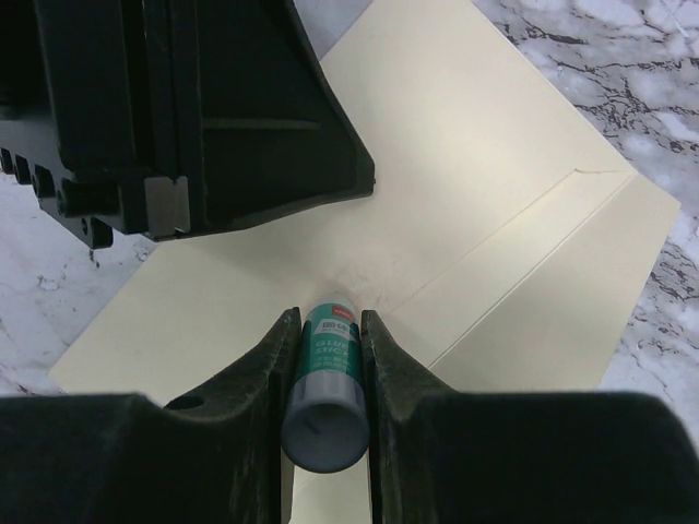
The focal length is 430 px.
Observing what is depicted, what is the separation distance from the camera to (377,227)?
0.162 m

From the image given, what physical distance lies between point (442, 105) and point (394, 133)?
20 millimetres

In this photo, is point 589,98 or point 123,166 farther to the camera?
point 589,98

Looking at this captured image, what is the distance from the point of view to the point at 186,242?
0.169 metres

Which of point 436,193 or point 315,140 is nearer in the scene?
point 315,140

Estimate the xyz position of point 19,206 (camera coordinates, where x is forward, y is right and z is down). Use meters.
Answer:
(0.174, -0.137, -0.024)

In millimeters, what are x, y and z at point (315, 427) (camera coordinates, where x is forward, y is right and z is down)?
(99, -9, 37)

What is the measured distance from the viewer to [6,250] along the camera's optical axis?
0.177 meters

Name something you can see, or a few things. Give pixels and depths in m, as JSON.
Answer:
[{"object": "green-labelled glue stick", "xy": [326, 378], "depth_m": 0.104}]

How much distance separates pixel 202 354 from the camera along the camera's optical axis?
0.573 feet

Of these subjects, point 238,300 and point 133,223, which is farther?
point 238,300

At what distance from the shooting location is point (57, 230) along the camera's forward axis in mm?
174

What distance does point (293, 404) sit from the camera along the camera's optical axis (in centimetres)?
10.0

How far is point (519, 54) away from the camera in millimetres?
151

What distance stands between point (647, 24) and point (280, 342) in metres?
0.163

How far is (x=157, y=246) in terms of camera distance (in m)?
0.171

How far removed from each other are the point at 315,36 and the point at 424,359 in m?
0.128

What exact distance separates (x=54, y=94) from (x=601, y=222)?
0.164 metres
